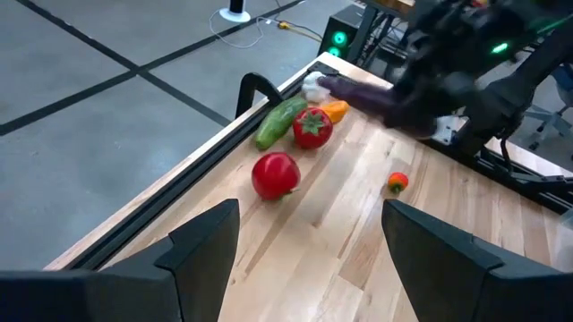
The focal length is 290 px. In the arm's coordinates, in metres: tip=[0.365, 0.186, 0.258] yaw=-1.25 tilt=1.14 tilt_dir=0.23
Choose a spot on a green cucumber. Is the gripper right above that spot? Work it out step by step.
Green cucumber: pixel (279, 121)
Spot straight below the gripper: below the picture
Gap right in the picture ~ 0.015 m
Gap up in the picture ~ 0.344 m
Picture right, in the arm's axes = (cos(yaw), sin(yaw)) = (cos(-1.25), sin(-1.25)) = (0.315, -0.949)
Picture up, in the arm's axes = (-sin(yaw), cos(yaw)) = (0.949, 0.315)
Move = gap right * picture right + gap up * picture up = 0.015 * (0.315, -0.949) + 0.344 * (0.949, 0.315) = (0.331, 0.094) m
Target = tip + move = (0.365, 0.186) + (0.331, 0.094) = (0.696, 0.280) m
Length of the move = sqrt(0.331**2 + 0.094**2) = 0.344 m
Lined up (within 0.02 m)? 0.344 >= 0.02, so no
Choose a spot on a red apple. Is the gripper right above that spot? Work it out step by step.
Red apple: pixel (275, 174)
Spot straight below the gripper: below the picture
Gap right in the picture ~ 0.011 m
Gap up in the picture ~ 0.207 m
Picture right, in the arm's axes = (cos(yaw), sin(yaw)) = (cos(-1.25), sin(-1.25)) = (0.315, -0.949)
Picture up, in the arm's axes = (-sin(yaw), cos(yaw)) = (0.949, 0.315)
Move = gap right * picture right + gap up * picture up = 0.011 * (0.315, -0.949) + 0.207 * (0.949, 0.315) = (0.200, 0.055) m
Target = tip + move = (0.365, 0.186) + (0.200, 0.055) = (0.565, 0.241) m
Length of the move = sqrt(0.200**2 + 0.055**2) = 0.207 m
Lined up (within 0.02 m)? 0.207 >= 0.02, so no
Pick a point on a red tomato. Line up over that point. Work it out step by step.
Red tomato: pixel (312, 127)
Spot straight below the gripper: below the picture
Gap right in the picture ~ 0.067 m
Gap up in the picture ~ 0.320 m
Picture right, in the arm's axes = (cos(yaw), sin(yaw)) = (cos(-1.25), sin(-1.25)) = (0.315, -0.949)
Picture up, in the arm's axes = (-sin(yaw), cos(yaw)) = (0.949, 0.315)
Move = gap right * picture right + gap up * picture up = 0.067 * (0.315, -0.949) + 0.320 * (0.949, 0.315) = (0.325, 0.037) m
Target = tip + move = (0.365, 0.186) + (0.325, 0.037) = (0.690, 0.223) m
Length of the move = sqrt(0.325**2 + 0.037**2) = 0.327 m
Lined up before the move (within 0.02 m)? 0.327 >= 0.02, so no
